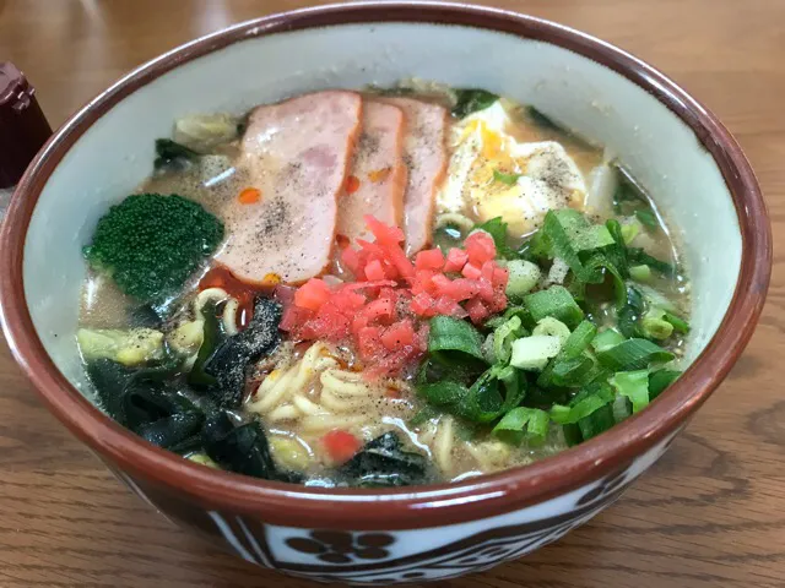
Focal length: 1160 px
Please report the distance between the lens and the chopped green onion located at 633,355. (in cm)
27.0 cm
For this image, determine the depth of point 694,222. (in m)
0.301 m
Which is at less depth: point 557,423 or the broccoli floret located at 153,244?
Point 557,423
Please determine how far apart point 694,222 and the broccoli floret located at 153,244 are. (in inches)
5.6 in
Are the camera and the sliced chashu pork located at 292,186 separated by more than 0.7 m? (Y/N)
N
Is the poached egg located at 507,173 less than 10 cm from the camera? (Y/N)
N
